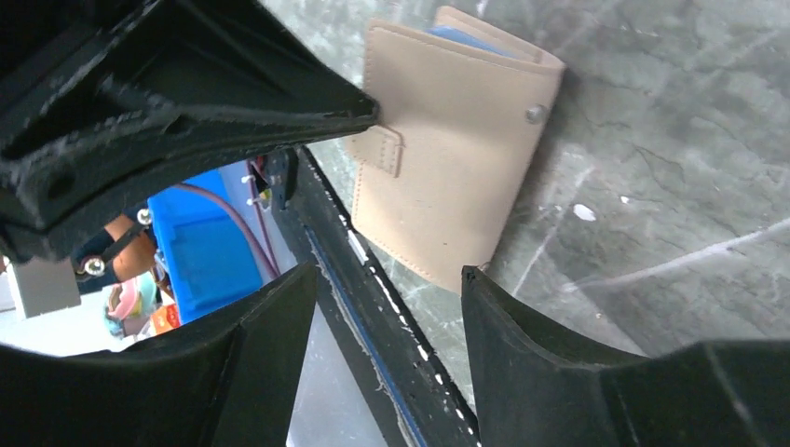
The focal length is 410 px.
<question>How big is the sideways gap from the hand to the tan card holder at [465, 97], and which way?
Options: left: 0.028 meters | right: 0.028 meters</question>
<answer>right: 0.028 meters</answer>
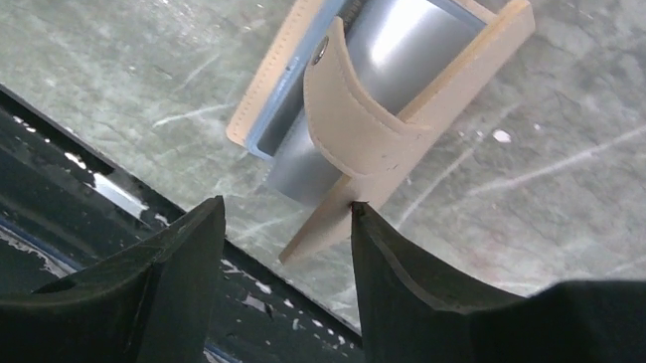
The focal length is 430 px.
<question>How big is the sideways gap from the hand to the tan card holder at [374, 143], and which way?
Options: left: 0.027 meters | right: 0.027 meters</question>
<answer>right: 0.027 meters</answer>
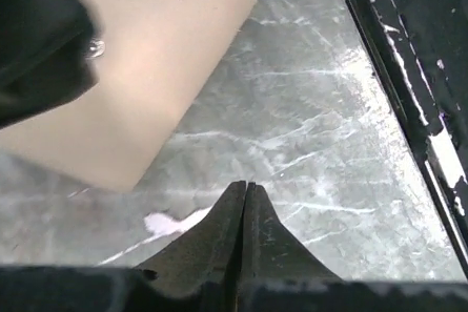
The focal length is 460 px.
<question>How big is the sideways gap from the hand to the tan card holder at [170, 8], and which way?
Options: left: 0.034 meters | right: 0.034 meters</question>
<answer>left: 0.034 meters</answer>
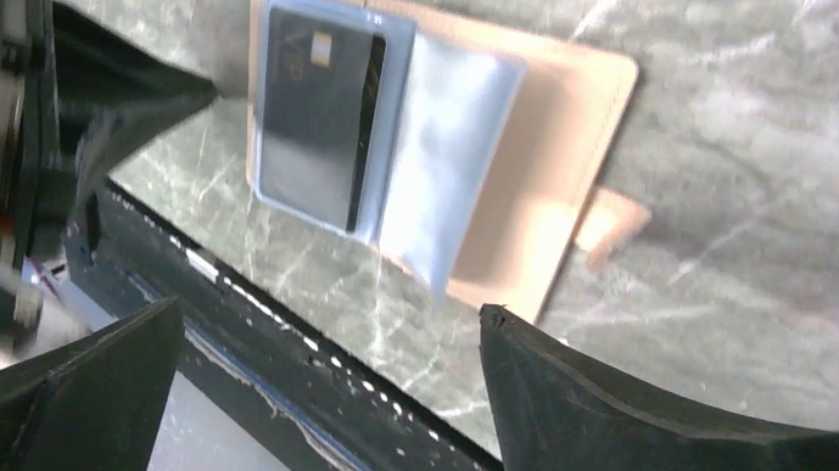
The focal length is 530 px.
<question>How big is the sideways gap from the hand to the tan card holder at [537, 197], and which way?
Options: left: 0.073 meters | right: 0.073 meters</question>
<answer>right: 0.073 meters</answer>
